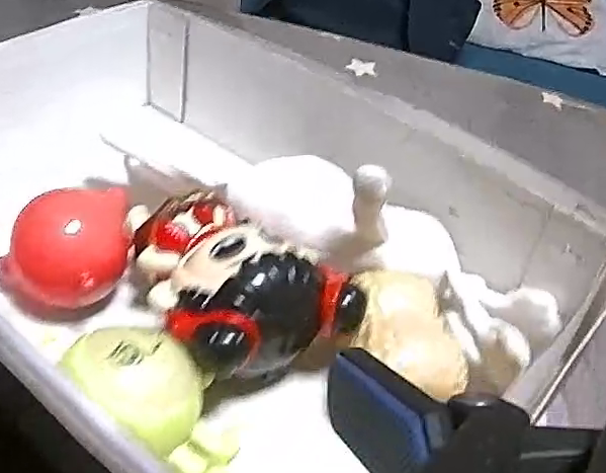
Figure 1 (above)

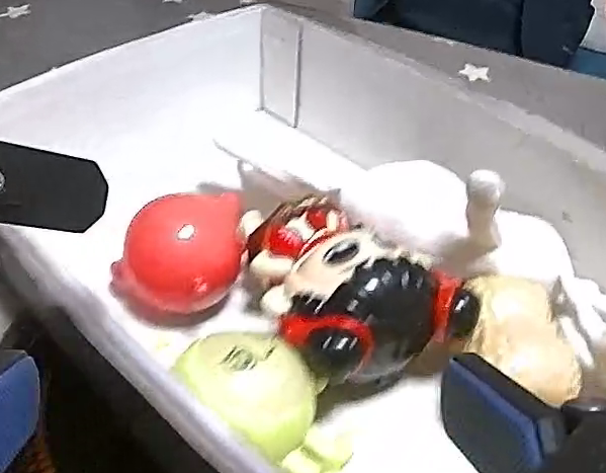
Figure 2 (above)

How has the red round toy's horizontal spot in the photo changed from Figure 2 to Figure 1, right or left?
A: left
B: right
A
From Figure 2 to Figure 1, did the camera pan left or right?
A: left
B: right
B
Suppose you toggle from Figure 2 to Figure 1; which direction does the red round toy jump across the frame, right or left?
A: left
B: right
A
